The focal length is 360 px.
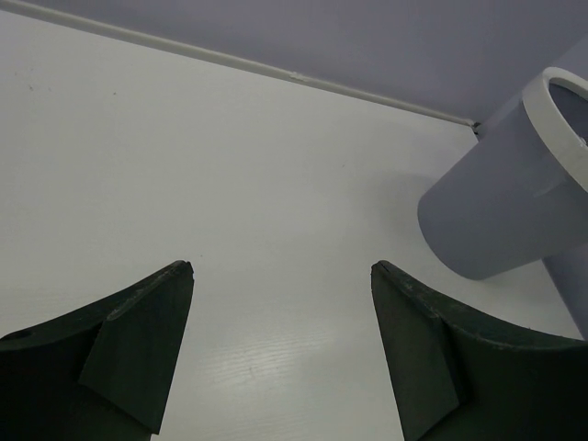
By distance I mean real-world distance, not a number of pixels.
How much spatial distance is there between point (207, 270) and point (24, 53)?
1.222 ft

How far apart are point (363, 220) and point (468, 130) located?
506mm

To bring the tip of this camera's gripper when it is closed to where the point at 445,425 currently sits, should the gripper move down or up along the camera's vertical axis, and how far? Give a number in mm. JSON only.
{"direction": "down", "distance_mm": 29}

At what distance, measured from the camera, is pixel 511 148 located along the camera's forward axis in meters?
0.47

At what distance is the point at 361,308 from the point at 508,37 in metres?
0.64

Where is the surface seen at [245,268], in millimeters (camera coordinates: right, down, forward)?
(-63, 54, 448)

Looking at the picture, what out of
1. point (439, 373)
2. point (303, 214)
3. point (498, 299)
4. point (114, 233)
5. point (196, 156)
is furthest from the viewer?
point (498, 299)

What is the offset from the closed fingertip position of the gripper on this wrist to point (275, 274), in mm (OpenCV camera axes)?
(-22, 46, 312)

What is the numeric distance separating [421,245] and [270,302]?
300mm

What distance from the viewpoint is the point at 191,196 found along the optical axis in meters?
0.46

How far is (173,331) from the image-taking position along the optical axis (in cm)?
12.4

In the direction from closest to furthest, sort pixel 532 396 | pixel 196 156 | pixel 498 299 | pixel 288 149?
pixel 532 396
pixel 196 156
pixel 288 149
pixel 498 299

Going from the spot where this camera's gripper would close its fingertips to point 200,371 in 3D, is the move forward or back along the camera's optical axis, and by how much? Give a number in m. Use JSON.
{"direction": "forward", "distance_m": 0.220}

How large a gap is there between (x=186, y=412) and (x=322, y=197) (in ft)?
1.14

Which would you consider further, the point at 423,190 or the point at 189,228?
the point at 423,190

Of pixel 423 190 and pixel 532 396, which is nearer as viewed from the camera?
pixel 532 396

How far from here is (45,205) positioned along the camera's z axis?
38.3 cm

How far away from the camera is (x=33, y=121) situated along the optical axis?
42.3cm

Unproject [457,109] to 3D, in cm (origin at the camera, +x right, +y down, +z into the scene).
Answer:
(39.7, -28.7, 88.4)

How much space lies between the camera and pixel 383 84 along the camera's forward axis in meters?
0.77

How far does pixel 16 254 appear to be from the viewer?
0.35 meters

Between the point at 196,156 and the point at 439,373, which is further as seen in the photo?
the point at 196,156

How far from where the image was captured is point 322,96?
0.69m

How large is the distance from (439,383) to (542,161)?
1.500 ft

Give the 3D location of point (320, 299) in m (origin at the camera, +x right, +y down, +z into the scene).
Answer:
(0.031, 0.097, 0.472)

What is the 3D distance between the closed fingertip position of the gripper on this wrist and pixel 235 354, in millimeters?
281

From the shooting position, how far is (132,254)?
397mm
